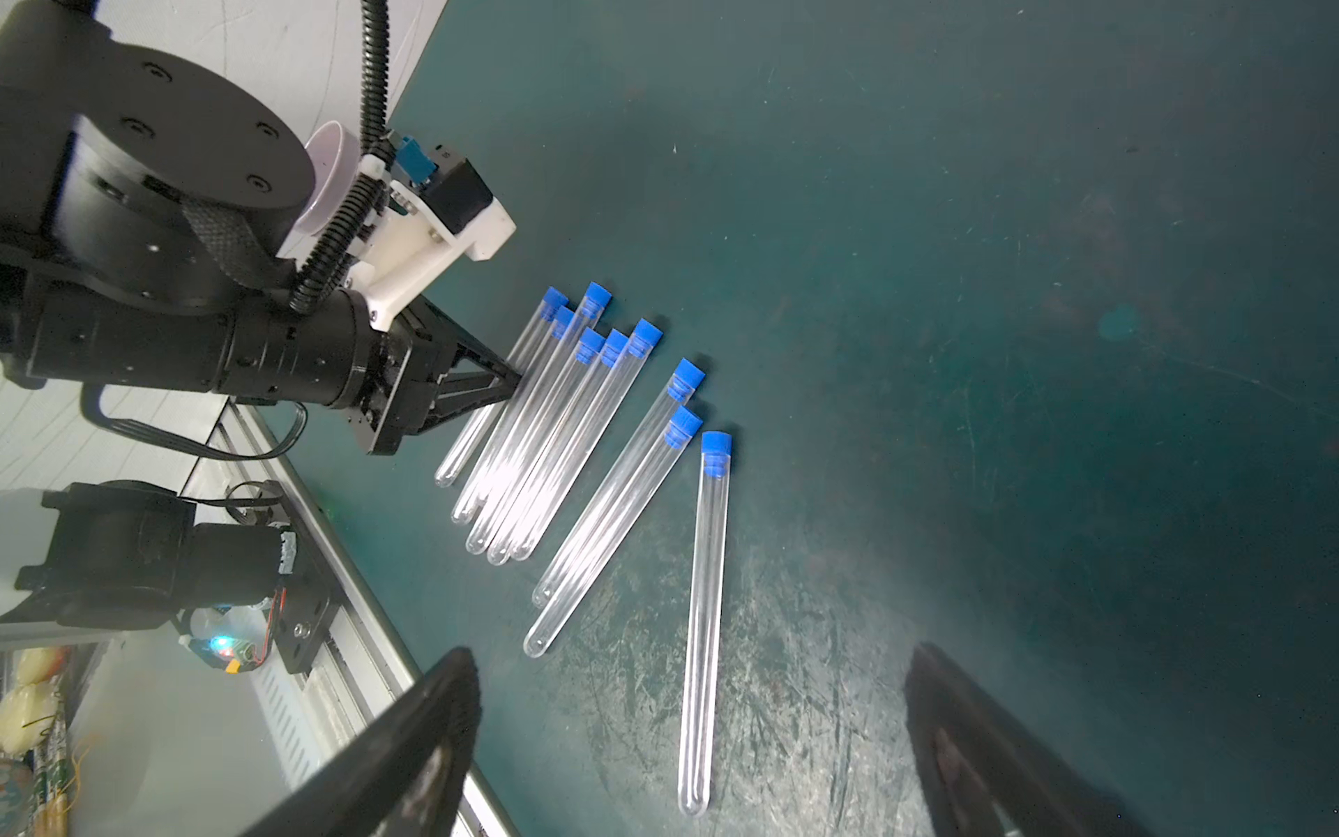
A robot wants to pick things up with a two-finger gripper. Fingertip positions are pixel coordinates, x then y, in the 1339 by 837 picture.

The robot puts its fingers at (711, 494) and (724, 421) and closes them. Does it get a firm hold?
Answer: Yes

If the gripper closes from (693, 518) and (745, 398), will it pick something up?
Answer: Yes

